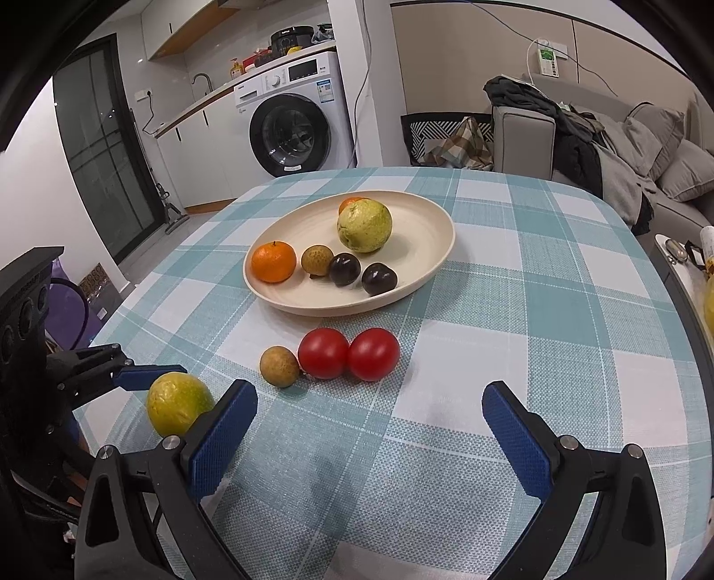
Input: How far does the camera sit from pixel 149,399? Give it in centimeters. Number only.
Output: 11.6
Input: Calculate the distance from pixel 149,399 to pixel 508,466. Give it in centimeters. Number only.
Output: 20.4
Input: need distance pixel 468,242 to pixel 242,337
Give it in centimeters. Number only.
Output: 22.4
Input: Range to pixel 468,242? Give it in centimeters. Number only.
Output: 25.0
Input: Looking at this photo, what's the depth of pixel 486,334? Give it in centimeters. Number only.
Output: 17.3
